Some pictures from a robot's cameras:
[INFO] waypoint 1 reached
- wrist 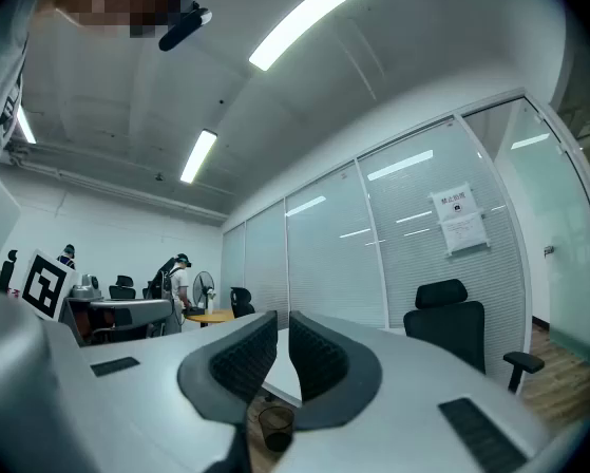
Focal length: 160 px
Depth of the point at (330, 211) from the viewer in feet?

6.3 ft

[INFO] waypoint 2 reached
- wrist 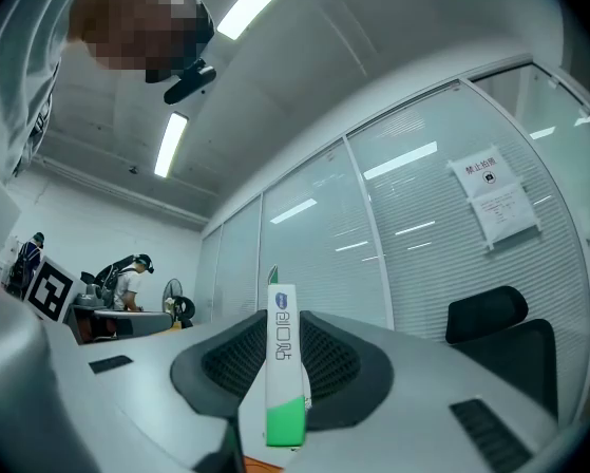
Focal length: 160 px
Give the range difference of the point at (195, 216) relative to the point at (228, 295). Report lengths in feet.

4.2 ft

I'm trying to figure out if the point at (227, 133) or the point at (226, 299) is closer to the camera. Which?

The point at (226, 299)

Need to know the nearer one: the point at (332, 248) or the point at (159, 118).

The point at (332, 248)

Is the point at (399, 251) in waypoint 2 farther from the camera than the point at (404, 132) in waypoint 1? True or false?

False

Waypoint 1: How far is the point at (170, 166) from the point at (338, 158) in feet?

13.4 ft

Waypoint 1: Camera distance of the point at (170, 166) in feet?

10.6 ft

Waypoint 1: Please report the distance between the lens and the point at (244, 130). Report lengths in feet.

8.9 ft

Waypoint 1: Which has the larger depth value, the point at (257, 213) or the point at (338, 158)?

The point at (257, 213)

